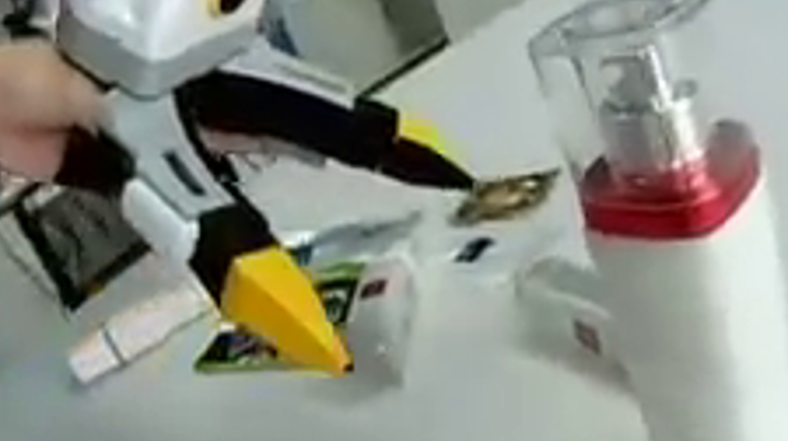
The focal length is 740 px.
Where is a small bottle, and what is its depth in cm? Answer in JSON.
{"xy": [667, 173], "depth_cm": 16.0}
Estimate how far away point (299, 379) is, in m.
0.388
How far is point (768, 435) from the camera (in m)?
0.188
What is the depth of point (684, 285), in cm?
16.4
